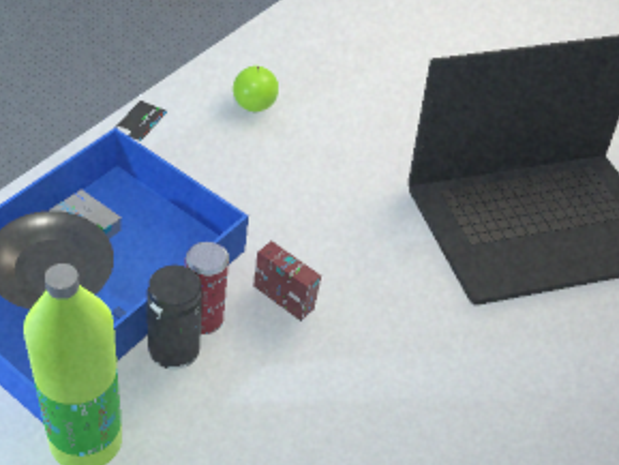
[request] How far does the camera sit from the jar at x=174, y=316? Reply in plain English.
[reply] It's about 97.9 cm away.
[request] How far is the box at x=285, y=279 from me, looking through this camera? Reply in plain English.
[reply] Estimated at 111.4 cm.
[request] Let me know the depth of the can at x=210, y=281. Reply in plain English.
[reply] 102.5 cm from the camera.
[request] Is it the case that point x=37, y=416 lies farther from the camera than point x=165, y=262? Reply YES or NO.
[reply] NO
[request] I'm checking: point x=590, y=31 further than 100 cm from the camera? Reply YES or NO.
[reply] YES
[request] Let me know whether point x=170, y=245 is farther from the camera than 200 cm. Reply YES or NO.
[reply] NO
